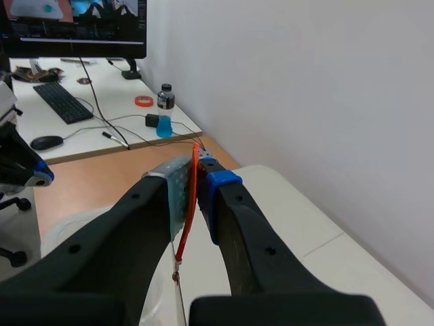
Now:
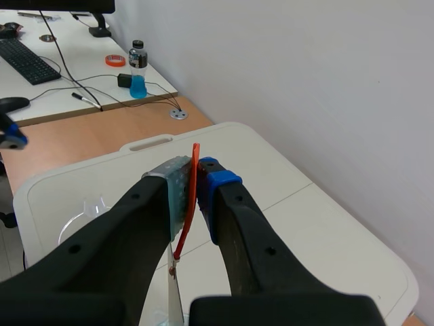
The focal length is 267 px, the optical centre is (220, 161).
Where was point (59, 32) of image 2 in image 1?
[94, 76]
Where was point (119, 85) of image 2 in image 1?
[147, 124]
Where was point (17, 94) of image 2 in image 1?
[52, 132]
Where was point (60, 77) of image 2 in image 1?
[92, 116]
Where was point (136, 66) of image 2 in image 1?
[164, 107]
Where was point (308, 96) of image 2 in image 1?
[337, 141]
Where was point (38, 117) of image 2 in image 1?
[69, 155]
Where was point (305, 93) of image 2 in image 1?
[333, 137]
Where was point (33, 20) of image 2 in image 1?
[73, 65]
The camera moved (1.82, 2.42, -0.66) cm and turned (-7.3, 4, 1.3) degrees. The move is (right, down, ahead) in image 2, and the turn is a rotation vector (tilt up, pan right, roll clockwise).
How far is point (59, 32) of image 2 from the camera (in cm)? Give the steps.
Same point in image 1: (94, 76)
Lens distortion: small
Corrected for the turn = (94, 76) rotated by (7.3, -4, -1.3) degrees = (61, 36)
Disparity in y = 36 − 32 = 4 px, too small to triangulate
Estimated depth ≈ 136.1 cm
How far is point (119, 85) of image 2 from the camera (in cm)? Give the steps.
Same point in image 1: (147, 124)
Lens distortion: small
Corrected for the turn = (147, 124) rotated by (7.3, -4, -1.3) degrees = (123, 89)
Disparity in x = 123 − 119 = 4 px, too small to triangulate
Estimated depth ≈ 111.0 cm
